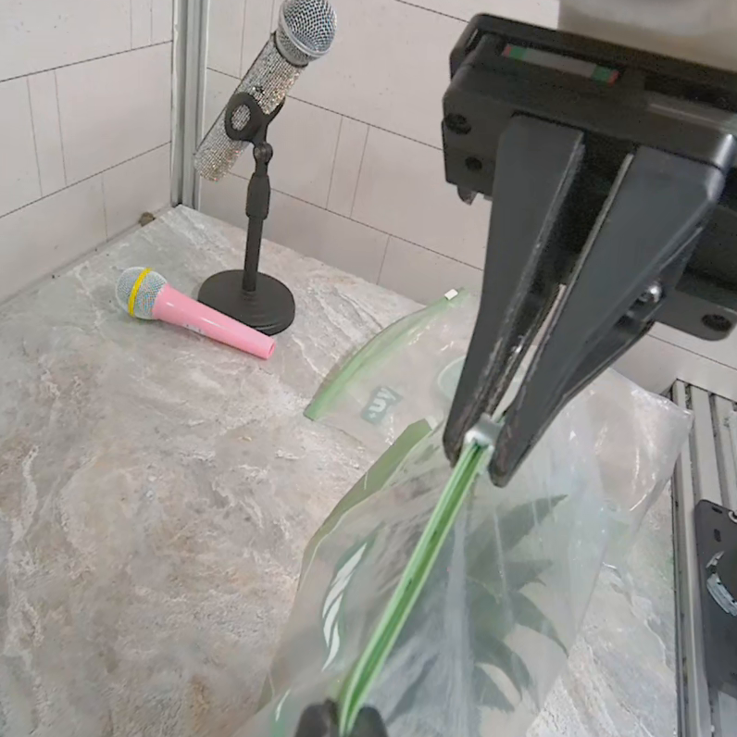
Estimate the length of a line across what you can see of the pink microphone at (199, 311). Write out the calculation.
True size ≈ 16.5 cm
Opposite edges: (116, 284), (263, 333)
Size in the image = √((263 - 116)² + (333 - 284)²) = 155 px
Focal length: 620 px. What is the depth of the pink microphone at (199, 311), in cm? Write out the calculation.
Distance = focal length · true size / size in the image = 620 · 16.5 / 155 = 66.0 cm
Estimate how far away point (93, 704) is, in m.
0.386
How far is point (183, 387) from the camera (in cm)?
61.0
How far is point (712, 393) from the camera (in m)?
0.790
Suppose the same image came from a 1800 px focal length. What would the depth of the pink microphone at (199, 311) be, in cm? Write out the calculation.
Distance = focal length · true size / size in the image = 1800 · 16.5 / 155 = 191.6 cm
